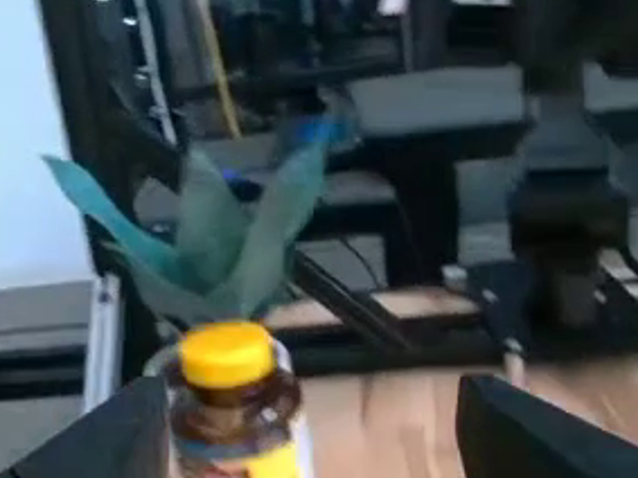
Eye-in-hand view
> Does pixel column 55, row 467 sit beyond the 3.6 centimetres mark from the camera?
yes
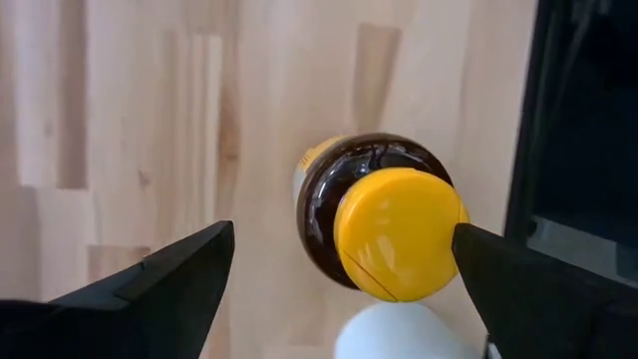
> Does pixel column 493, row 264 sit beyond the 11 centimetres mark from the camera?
no
